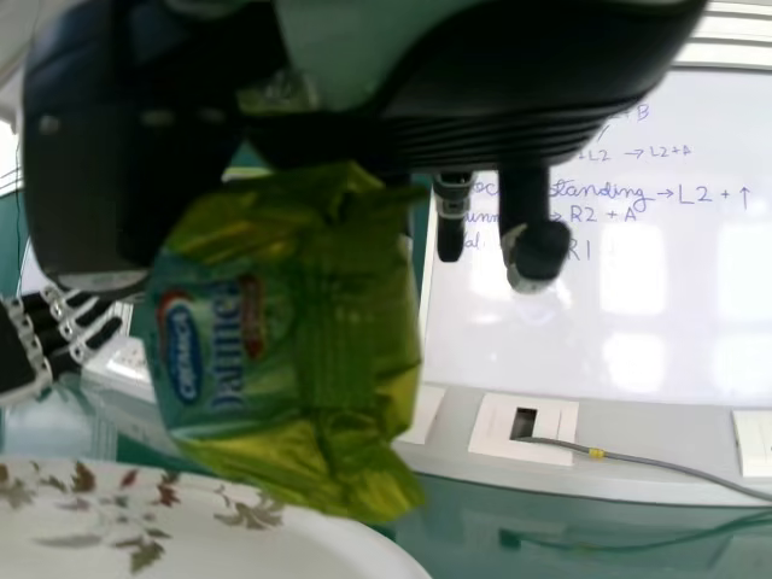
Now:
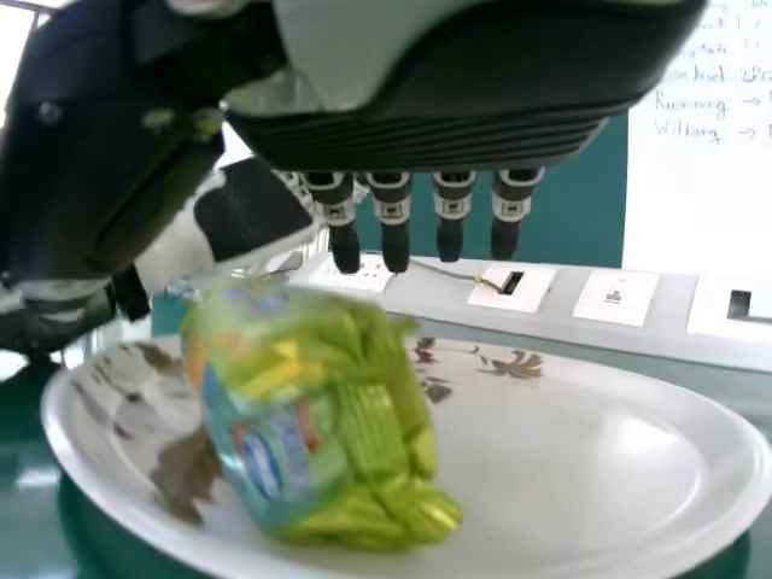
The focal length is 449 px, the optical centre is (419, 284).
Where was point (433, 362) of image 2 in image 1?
[173, 502]
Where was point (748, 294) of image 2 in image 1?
[534, 413]
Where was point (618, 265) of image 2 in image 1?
hidden
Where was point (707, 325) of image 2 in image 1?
[489, 445]
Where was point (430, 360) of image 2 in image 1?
[171, 499]
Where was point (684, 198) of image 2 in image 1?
[476, 311]
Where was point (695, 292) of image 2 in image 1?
[480, 409]
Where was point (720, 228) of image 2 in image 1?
[510, 343]
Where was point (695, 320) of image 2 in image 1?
[477, 440]
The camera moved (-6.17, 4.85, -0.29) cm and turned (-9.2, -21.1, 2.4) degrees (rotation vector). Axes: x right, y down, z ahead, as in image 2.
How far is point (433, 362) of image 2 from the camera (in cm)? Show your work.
In image 1: (173, 502)
Lens distortion: too large to triangulate
Depth by eye ≈ 31.5 cm
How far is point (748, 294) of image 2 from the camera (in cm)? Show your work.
In image 1: (534, 413)
Lens distortion: too large to triangulate
Depth by eye ≈ 41.3 cm
